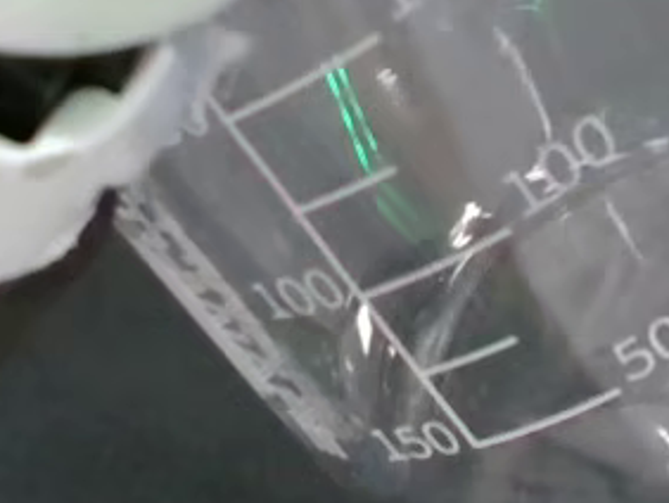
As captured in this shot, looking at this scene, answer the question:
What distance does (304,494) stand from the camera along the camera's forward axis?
0.276 m

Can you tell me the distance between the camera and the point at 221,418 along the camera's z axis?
27.9 cm

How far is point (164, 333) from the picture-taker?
286 mm

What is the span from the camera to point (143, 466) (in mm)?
268

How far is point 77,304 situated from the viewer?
0.928ft

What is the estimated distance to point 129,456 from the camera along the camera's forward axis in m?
0.268

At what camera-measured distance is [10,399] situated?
26.7 cm

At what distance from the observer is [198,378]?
282 mm
